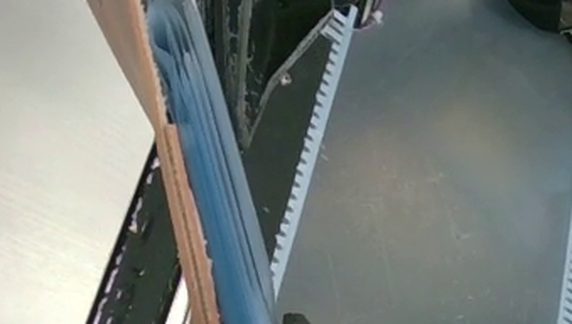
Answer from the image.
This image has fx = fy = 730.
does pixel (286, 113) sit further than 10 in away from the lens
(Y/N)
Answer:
Y.
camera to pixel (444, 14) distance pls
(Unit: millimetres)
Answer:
743 mm.
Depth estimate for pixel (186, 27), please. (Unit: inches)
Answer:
4.9 in.
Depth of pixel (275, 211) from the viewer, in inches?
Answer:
21.9 in.
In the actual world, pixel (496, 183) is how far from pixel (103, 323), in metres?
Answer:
0.435 m.
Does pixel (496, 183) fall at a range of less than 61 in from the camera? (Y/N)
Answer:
Y.
